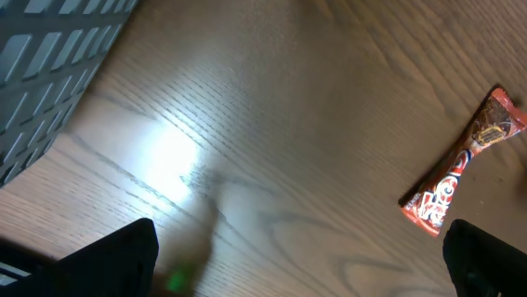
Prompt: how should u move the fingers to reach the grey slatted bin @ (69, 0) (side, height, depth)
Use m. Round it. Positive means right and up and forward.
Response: (-0.11, 0.06, 0.09)

